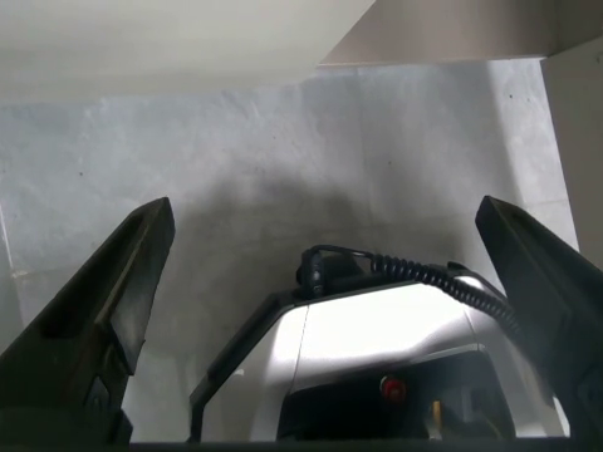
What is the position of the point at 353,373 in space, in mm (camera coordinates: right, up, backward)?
(60, -171, -473)

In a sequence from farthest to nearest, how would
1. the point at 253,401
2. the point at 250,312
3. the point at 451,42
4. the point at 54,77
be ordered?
1. the point at 250,312
2. the point at 451,42
3. the point at 253,401
4. the point at 54,77

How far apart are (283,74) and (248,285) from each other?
33.5 centimetres

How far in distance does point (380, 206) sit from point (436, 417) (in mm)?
341

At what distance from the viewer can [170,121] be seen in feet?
2.045

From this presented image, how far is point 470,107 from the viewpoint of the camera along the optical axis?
2.400ft

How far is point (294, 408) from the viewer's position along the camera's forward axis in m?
0.465

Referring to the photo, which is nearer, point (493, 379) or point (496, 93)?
point (493, 379)

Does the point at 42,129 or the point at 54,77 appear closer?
the point at 54,77

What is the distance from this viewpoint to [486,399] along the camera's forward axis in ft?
1.702

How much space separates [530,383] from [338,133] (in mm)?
455

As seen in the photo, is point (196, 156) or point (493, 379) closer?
point (493, 379)

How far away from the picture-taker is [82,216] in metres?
0.608

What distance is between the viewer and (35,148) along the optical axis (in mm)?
583

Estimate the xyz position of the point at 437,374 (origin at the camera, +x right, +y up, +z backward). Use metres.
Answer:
(0.166, -0.182, -0.497)

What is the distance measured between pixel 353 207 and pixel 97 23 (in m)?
0.485

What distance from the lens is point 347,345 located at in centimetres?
46.5

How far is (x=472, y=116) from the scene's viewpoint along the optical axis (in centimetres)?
73.4

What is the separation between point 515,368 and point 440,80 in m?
0.479

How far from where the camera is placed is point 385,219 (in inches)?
28.05

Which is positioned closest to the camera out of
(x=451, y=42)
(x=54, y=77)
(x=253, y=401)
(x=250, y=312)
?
(x=54, y=77)

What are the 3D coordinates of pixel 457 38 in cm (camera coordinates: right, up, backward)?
(22.0, 26.5, -58.0)

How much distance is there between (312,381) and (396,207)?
1.183 ft
